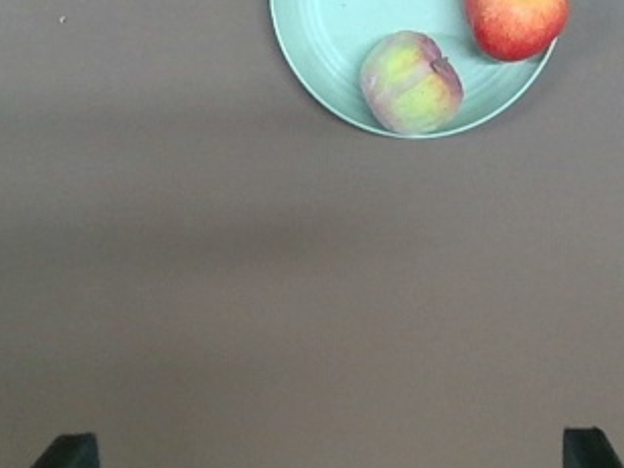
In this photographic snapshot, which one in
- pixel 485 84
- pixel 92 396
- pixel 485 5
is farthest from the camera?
pixel 92 396

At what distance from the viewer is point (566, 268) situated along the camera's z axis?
2.134 feet

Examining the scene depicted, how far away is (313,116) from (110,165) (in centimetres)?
17.5

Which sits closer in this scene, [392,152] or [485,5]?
[485,5]

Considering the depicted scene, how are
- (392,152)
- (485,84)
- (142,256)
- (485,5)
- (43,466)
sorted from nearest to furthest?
(43,466), (485,5), (485,84), (392,152), (142,256)

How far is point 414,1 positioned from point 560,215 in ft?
0.70

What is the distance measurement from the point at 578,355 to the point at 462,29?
29.9 centimetres

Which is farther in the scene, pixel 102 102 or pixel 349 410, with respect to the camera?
pixel 349 410

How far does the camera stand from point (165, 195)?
671 mm

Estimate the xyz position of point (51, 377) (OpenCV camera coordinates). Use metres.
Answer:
(-0.230, 0.126, 0.735)

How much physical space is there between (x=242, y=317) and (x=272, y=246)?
0.232 ft

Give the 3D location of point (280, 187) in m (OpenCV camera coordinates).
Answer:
(-0.025, -0.040, 0.657)

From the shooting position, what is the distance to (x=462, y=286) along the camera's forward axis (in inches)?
26.22

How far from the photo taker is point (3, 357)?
734mm

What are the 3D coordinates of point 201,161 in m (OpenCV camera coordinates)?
(-0.090, -0.062, 0.658)

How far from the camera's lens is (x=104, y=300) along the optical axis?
2.318ft

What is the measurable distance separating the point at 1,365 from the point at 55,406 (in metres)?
0.06

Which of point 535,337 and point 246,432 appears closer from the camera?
point 535,337

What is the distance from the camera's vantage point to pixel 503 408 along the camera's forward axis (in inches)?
27.40

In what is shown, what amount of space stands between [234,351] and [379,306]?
0.14m

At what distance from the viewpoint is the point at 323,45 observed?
1.996 ft

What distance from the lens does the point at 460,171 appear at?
2.087ft

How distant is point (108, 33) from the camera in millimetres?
634
